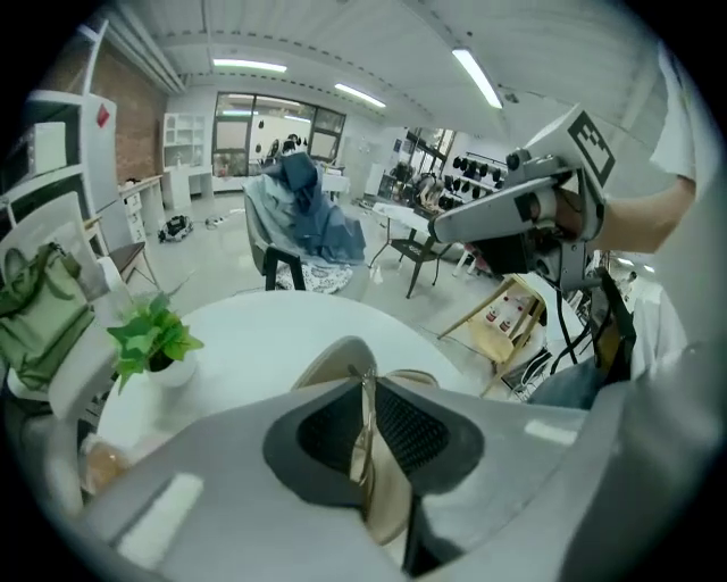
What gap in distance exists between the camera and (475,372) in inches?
41.84

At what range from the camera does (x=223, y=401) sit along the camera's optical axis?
0.428ft

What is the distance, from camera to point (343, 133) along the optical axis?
3.288 metres

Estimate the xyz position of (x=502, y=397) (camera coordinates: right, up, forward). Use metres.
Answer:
(0.927, -0.712, 0.871)

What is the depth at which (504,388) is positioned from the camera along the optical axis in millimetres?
925

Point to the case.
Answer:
(331, 376)

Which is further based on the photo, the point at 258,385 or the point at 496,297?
the point at 496,297

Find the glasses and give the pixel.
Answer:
(369, 412)

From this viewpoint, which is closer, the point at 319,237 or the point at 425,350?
the point at 425,350

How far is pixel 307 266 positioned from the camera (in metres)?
0.693

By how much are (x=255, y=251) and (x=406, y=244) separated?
137.3cm

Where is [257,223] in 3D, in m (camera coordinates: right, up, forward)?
(-0.380, 0.243, 0.521)

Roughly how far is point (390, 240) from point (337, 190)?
1.357 metres

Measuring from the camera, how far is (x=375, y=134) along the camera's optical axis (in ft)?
11.442

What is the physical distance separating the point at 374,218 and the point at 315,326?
356.7 centimetres

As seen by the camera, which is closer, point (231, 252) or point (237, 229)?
point (231, 252)

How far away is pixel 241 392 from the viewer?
14.7cm

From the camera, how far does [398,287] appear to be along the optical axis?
1.693 m

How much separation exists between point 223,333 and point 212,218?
2.857 meters
